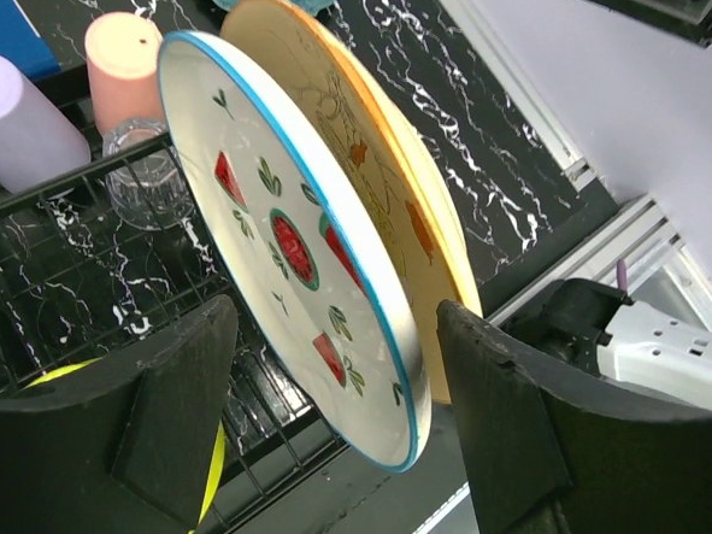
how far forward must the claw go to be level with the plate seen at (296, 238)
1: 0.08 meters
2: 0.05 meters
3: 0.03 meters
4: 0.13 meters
2: 0.05 meters
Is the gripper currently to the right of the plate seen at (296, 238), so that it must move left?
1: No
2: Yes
2: Yes
